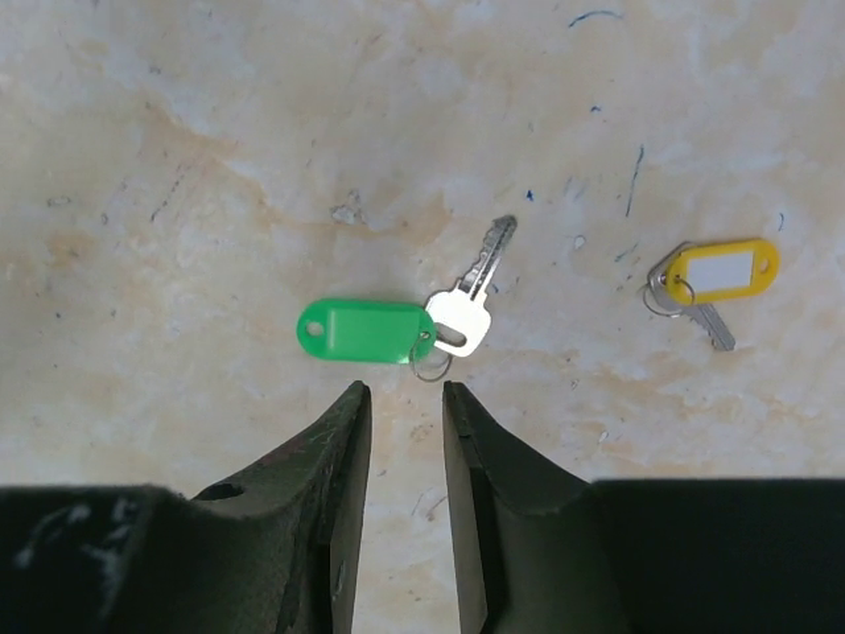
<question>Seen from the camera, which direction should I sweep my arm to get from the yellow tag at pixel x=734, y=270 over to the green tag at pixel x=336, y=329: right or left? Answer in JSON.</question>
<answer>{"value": "left"}</answer>
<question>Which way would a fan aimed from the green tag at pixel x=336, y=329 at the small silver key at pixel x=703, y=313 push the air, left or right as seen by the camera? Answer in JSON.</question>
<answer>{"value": "right"}</answer>
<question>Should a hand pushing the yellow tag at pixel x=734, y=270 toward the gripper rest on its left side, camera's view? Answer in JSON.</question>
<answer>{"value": "no"}</answer>
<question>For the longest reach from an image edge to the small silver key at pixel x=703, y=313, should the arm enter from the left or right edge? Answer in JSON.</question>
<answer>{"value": "left"}</answer>
